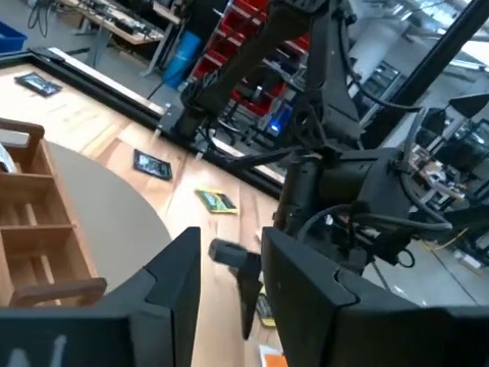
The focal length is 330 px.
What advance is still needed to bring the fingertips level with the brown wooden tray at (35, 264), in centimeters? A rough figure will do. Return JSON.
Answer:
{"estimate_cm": 17}
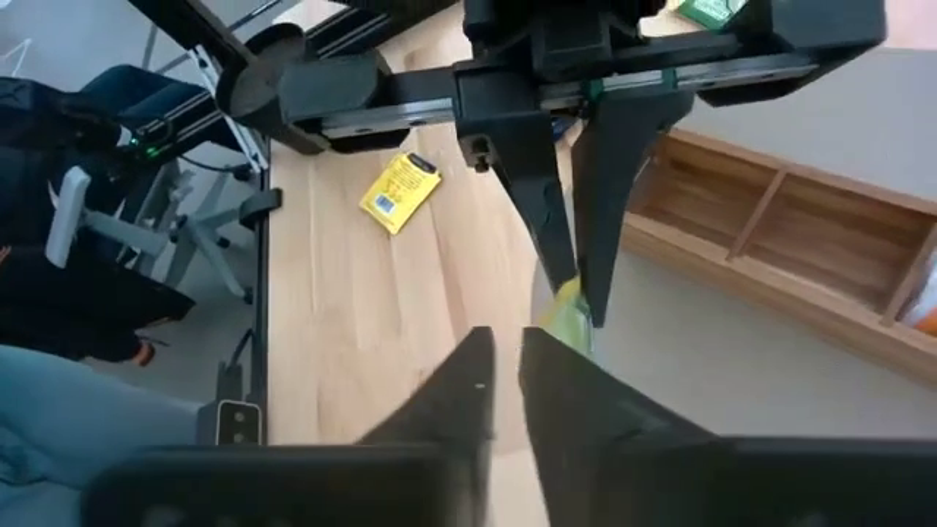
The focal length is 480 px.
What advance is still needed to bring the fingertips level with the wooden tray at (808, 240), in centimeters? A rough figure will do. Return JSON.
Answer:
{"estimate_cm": 19}
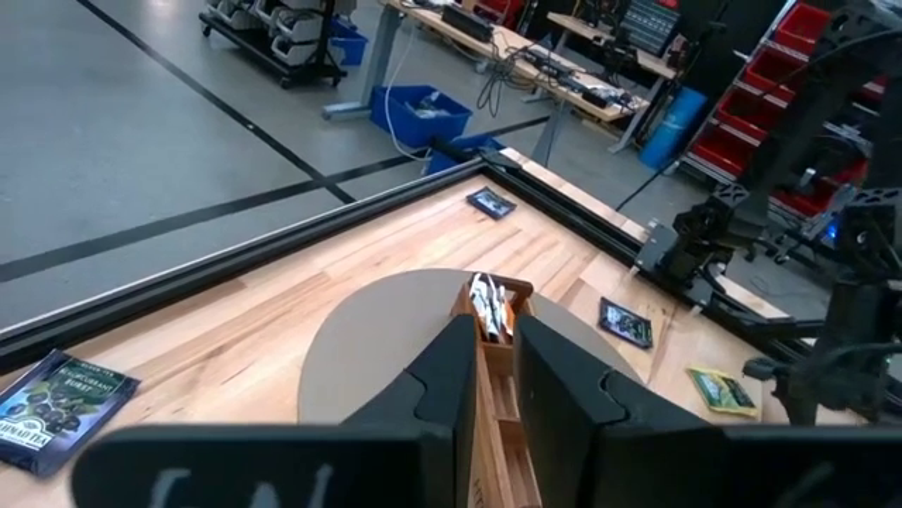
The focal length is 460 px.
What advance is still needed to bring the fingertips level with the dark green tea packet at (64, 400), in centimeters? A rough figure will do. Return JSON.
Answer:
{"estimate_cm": 16}
